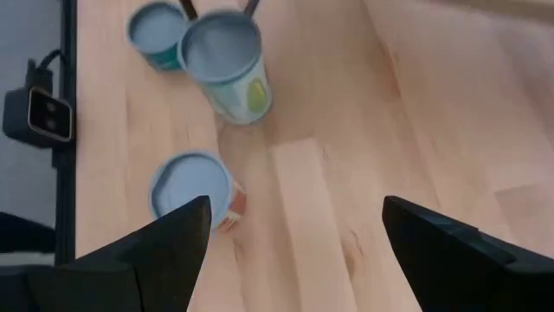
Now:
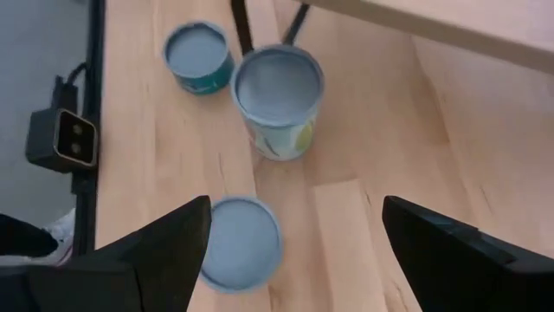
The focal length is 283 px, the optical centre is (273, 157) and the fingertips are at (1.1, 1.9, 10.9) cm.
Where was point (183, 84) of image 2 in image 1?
[150, 61]
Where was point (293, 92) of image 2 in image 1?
[236, 51]
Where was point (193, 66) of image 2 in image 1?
[155, 41]
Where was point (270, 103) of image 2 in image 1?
[216, 64]
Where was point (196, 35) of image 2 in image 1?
[159, 14]
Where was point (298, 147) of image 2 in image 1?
[252, 108]
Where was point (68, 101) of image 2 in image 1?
[42, 83]
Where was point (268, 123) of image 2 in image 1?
[212, 80]
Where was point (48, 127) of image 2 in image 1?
[23, 105]
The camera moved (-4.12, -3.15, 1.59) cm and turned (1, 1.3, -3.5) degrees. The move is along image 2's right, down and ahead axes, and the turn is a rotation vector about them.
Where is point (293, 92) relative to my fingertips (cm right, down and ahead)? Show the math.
In image 1: (236, 51)
Lens distortion: small
Corrected for the turn = (236, 51) rotated by (-1, -1.3, 3.5) degrees = (236, 54)
Disparity in x = 236 - 293 = -57 px
Pixels from centre = 236 - 273 = -37 px
Depth = (focal length * move right - pixels from centre * move ahead) / disparity = (283 * (-4.12) - (-37) * 1.59) / (-57) = (-1165.96 - (-58.83)) / (-57) = -1107.13 / (-57) = 19.4 cm
Right of the camera = (x - centre x) * depth / focal length = (293 - 273) * 19.4 / 283 = 1.4 cm
Down from the camera = (y - centre y) * depth / focal length = (92 - 157) * 19.4 / 283 = -4.5 cm
From the fingertips = (right, down, depth) - fingertips = (1.4, -4.5, 19.4) - (1.1, 1.9, 10.9) = (0.3, -6.4, 8.5) cm
Would closing now pinch that exact spot? no
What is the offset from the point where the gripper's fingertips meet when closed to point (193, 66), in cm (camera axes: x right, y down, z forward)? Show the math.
In image 1: (155, 41)
Lens distortion: small
Corrected for the turn = (155, 41) rotated by (-1, -1.3, 3.5) degrees = (155, 38)
Disparity in x = 155 - 193 = -38 px
Pixels from centre = 155 - 273 = -118 px
Depth = (focal length * move right - pixels from centre * move ahead) / disparity = (283 * (-4.12) - (-118) * 1.59) / (-38) = (-1165.96 - (-187.62)) / (-38) = -978.34 / (-38) = 25.7 cm
Right of the camera = (x - centre x) * depth / focal length = (193 - 273) * 25.7 / 283 = -7.3 cm
Down from the camera = (y - centre y) * depth / focal length = (66 - 157) * 25.7 / 283 = -8.3 cm
From the fingertips = (right, down, depth) - fingertips = (-7.3, -8.3, 25.7) - (1.1, 1.9, 10.9) = (-8.4, -10.2, 14.8) cm
Would closing now pinch that exact spot? no
